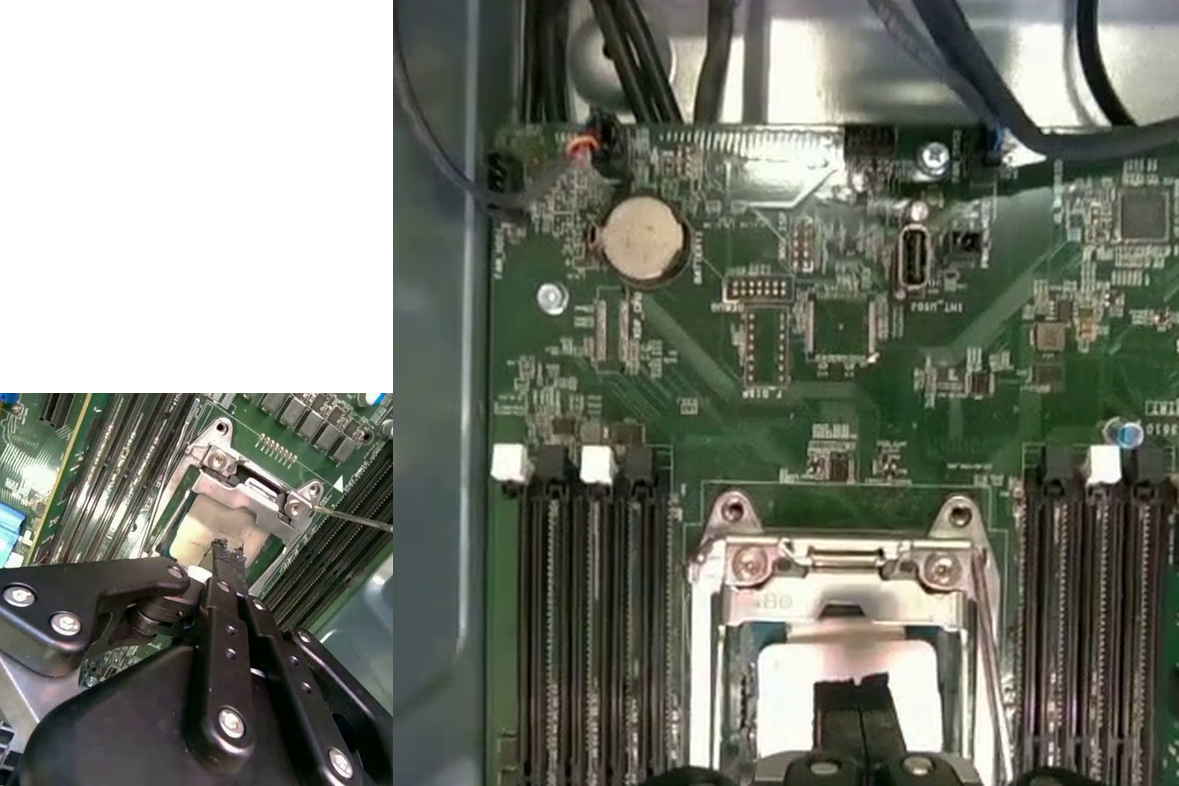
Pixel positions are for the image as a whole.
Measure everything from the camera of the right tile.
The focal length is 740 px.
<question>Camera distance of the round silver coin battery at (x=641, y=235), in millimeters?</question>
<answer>Around 180 mm.</answer>
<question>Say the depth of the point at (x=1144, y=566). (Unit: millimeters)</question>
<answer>Around 173 mm.</answer>
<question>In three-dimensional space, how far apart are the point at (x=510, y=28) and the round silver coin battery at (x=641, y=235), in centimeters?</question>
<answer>Around 7.2 cm.</answer>
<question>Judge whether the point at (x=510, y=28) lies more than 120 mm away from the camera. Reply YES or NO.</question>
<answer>YES.</answer>
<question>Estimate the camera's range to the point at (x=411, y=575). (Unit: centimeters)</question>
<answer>Around 16.0 cm.</answer>
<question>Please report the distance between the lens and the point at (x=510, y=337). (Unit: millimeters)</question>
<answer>Around 188 mm.</answer>
